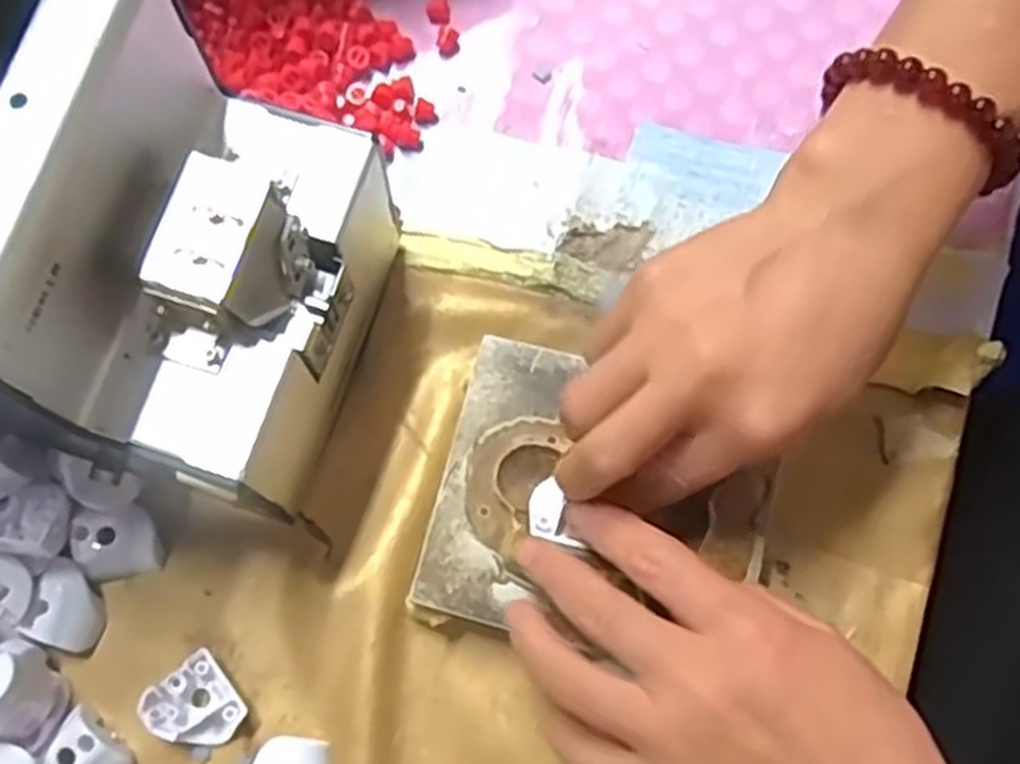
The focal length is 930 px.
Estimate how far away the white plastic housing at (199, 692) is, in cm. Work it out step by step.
Edges: (150, 734), (226, 675)
Real span ≈ 3.6 cm
Span in pixels = sqrt((226 - 150)^2 + (734 - 675)^2) = 96 px
Depth = focal length * real span / span in pixels = 930 * 3.6 / 96 = 34.9 cm
